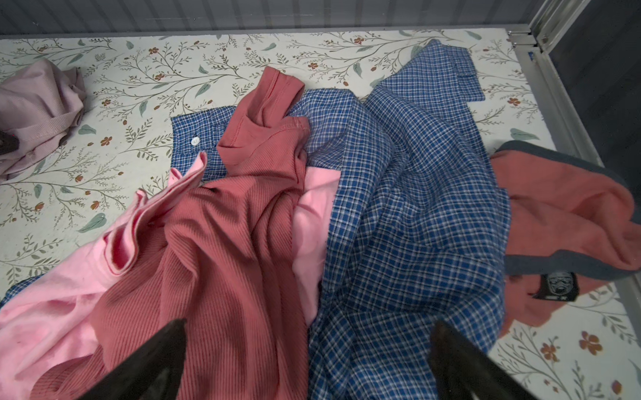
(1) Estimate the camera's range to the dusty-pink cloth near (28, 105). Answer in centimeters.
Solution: 34.8 centimeters
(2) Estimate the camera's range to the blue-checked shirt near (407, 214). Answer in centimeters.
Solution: 20.6 centimeters
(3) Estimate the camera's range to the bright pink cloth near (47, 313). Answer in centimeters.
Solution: 17.7 centimeters
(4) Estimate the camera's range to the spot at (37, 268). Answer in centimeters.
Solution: 26.6 centimeters
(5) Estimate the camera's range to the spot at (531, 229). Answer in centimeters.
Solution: 19.7 centimeters
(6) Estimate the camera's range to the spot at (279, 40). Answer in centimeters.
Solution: 42.0 centimeters
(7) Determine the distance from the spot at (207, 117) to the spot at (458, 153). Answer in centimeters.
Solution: 30.7 centimeters
